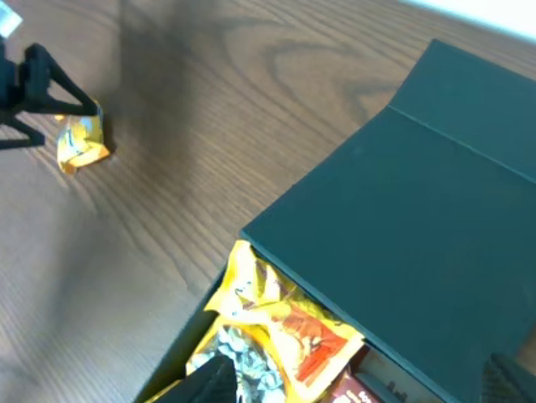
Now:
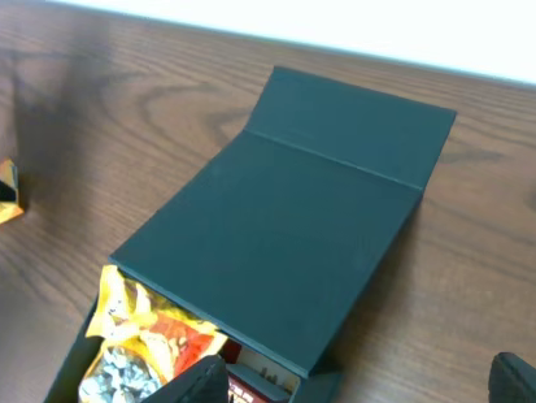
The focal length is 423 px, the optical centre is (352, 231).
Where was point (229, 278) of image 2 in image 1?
[378, 282]
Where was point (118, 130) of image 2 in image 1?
[240, 81]
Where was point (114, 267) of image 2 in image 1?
[247, 243]
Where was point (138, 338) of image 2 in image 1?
[262, 325]
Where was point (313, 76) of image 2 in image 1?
[478, 58]
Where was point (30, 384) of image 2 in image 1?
[120, 334]
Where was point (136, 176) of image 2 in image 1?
[256, 136]
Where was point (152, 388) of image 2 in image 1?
[270, 380]
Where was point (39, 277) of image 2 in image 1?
[139, 225]
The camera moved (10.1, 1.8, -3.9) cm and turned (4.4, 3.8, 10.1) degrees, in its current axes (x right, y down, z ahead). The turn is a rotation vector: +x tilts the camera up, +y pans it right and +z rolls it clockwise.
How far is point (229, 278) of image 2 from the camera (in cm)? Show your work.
Same point in image 1: (378, 282)
Lens distortion: small
With the camera's turn undone = (378, 282) rotated by (-4.4, -3.8, -10.1) degrees = (362, 312)
Disparity in x = 362 - 229 = 133 px
Pixels from centre = 362 - 352 = 10 px
Depth = (focal length * move right - pixels from centre * move ahead) / disparity = (423 * 10.1 - 10 * (-3.9)) / 133 = (4272.3 - (-39)) / 133 = 4311.3 / 133 = 32.4 cm
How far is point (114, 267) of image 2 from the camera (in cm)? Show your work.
Same point in image 1: (247, 243)
Lens distortion: small
With the camera's turn undone = (247, 243) rotated by (-4.4, -3.8, -10.1) degrees = (223, 297)
Disparity in x = 223 - 114 = 109 px
Pixels from centre = 223 - 352 = -129 px
Depth = (focal length * move right - pixels from centre * move ahead) / disparity = (423 * 10.1 - (-129) * (-3.9)) / 109 = (4272.3 - 503.1) / 109 = 3769.2 / 109 = 34.6 cm
